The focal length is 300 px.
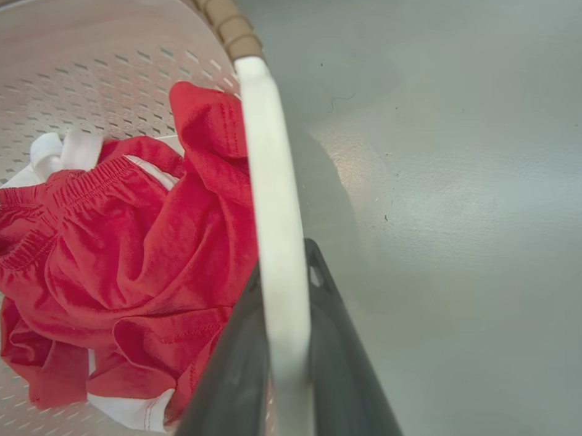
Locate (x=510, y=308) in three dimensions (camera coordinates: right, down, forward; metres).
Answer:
(0.148, 0.061, 0.195)

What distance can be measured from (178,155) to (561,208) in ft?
0.836

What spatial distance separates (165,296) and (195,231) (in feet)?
0.139

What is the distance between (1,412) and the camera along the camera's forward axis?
202mm

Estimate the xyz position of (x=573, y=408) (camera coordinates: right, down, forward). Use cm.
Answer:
(19.7, 13.2, 18.8)

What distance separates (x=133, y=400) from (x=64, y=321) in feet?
0.262

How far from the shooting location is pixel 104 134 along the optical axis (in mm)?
229

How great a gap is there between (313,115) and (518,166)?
139 millimetres

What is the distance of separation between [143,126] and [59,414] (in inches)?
8.37

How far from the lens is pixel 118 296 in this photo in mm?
188

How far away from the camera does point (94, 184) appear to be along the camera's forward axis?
0.201m

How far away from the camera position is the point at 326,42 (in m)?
0.222

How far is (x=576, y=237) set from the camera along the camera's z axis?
0.185 metres

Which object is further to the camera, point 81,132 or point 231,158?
point 81,132

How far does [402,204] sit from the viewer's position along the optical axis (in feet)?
0.688

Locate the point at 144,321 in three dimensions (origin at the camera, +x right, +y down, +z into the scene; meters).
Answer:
(-0.087, 0.062, 0.181)

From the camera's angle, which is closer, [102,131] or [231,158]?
[231,158]

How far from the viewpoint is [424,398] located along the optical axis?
20.9cm

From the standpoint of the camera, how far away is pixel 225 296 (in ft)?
0.621

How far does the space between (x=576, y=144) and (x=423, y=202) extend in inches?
3.82
